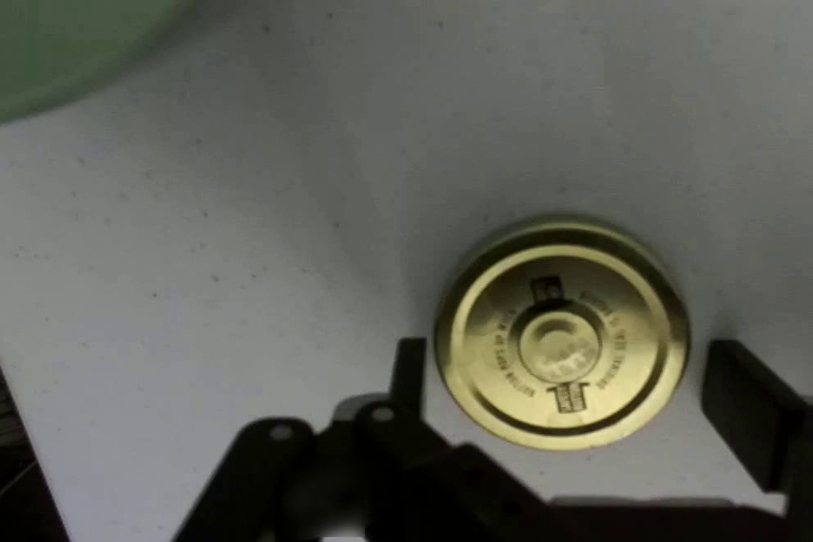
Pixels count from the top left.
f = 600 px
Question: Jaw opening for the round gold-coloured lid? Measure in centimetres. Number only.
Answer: 6.3

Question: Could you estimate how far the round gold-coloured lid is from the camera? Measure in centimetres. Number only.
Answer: 15.4

